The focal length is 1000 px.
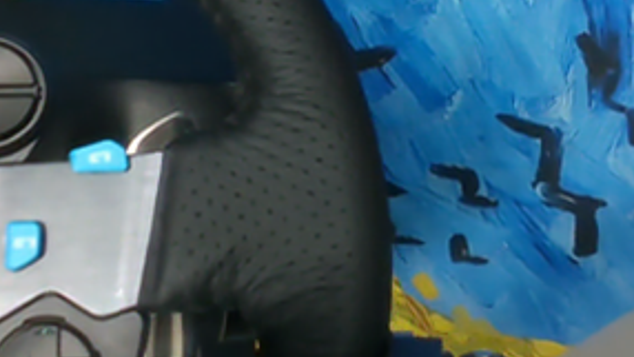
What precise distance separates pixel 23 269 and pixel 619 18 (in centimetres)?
29.6

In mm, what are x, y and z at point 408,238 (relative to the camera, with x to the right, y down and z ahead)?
(47, 30, 509)

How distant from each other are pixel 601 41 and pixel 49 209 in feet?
0.930

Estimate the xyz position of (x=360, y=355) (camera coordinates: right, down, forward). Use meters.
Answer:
(0.011, 0.043, 0.250)

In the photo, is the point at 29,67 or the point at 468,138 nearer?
the point at 29,67

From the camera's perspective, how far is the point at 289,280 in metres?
0.248

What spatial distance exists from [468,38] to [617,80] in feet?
0.269

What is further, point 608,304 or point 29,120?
point 608,304

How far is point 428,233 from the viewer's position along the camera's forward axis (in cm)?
50.9

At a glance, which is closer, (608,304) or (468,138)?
(468,138)

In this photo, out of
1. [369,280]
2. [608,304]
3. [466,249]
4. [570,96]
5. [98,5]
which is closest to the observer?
[369,280]

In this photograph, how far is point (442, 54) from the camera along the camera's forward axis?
1.424 ft

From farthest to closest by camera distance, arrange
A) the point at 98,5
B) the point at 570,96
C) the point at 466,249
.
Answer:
1. the point at 466,249
2. the point at 570,96
3. the point at 98,5

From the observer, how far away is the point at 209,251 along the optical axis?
0.821 feet

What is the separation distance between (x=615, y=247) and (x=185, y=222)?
1.145ft

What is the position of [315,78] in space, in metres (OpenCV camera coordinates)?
(0.000, -0.025, 0.251)

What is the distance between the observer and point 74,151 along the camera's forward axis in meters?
0.253

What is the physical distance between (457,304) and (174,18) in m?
0.273

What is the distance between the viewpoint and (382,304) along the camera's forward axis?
251 mm

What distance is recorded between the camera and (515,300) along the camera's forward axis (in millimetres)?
557

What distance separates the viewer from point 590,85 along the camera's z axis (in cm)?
46.2

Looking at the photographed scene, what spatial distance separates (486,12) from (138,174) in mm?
218

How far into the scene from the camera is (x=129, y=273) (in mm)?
251
